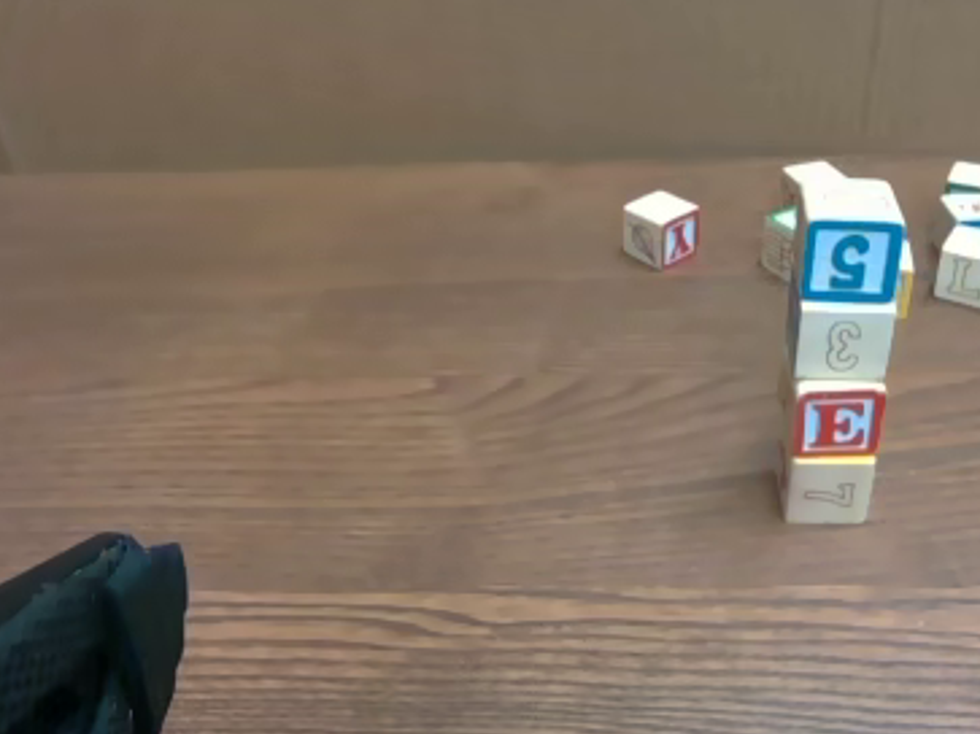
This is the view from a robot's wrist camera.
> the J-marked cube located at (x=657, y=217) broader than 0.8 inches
Yes
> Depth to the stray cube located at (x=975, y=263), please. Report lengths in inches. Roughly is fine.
About 17 inches
